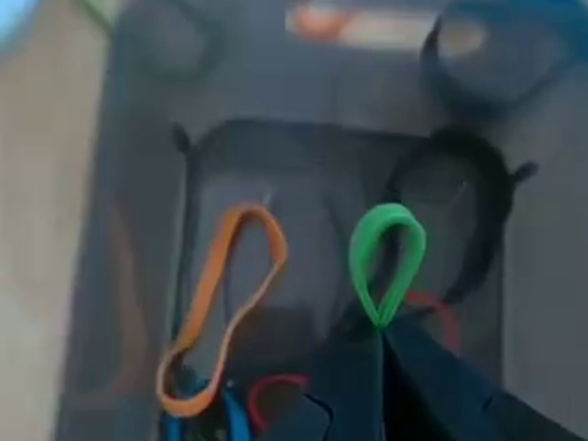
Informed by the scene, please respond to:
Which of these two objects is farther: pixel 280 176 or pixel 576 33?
pixel 280 176

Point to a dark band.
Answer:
[460,209]

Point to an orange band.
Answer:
[227, 303]

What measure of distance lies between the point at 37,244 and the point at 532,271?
0.184 m

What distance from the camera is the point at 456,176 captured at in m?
0.225

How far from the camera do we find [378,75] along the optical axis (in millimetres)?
235

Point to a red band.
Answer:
(274, 394)

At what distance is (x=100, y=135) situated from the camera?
0.224m

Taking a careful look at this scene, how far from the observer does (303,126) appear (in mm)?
228

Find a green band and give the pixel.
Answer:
(385,265)

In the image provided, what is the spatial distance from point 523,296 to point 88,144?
17.4cm

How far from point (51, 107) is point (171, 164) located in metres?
0.051

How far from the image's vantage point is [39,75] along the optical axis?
0.229m

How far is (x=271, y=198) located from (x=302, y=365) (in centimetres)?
6.2

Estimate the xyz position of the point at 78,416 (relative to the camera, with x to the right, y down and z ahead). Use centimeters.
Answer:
(-7.4, 6.7, 20.3)

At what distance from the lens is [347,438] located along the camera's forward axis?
6.2cm

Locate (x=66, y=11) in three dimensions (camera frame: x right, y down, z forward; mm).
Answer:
(-89, -82, 235)

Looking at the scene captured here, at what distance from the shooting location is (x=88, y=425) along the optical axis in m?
0.202

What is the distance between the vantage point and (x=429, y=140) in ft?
0.749

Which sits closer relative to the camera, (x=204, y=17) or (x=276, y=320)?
(x=204, y=17)

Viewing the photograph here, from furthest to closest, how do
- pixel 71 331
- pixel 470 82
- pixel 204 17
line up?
pixel 470 82
pixel 71 331
pixel 204 17
